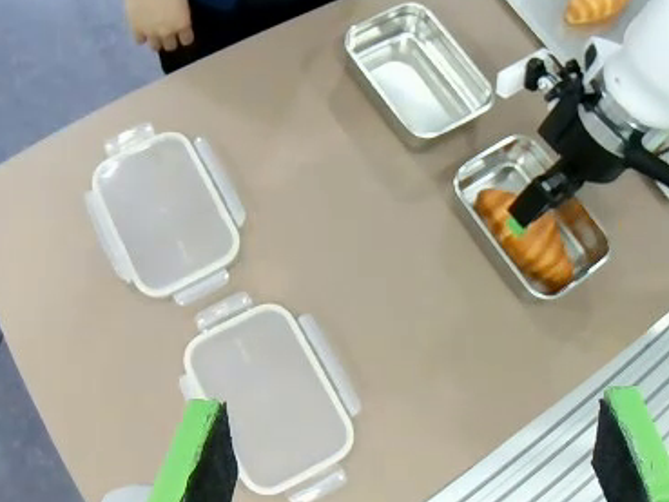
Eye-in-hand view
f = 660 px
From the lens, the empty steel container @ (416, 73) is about 0.838 m away.
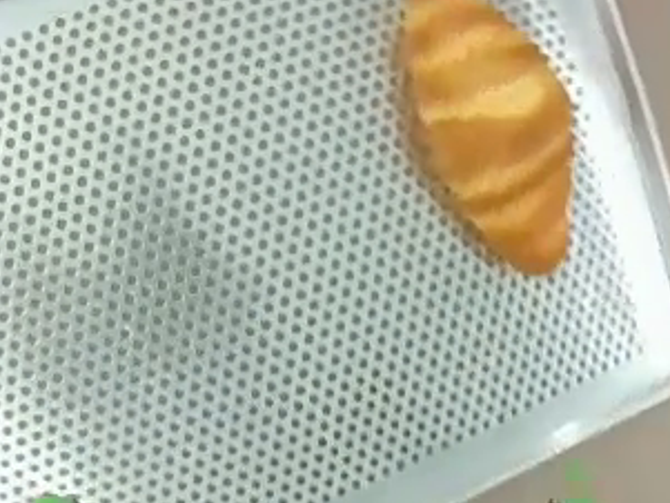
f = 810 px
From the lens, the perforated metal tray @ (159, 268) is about 0.355 m away.
